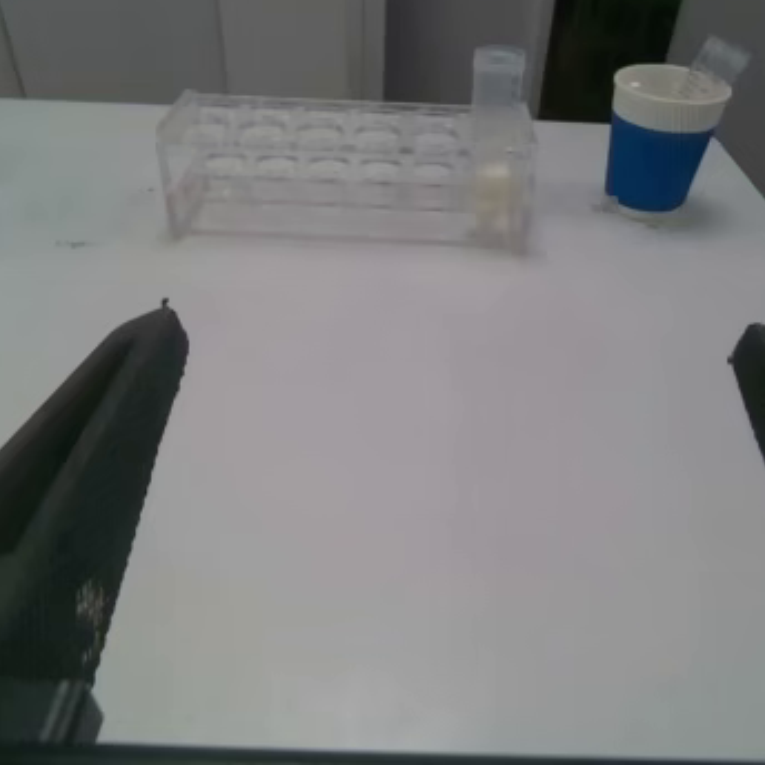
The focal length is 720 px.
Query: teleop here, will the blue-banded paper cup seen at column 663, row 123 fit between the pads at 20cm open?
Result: Yes
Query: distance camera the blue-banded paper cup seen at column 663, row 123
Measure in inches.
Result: 18.5
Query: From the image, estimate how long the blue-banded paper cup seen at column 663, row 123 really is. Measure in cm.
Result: 10.2
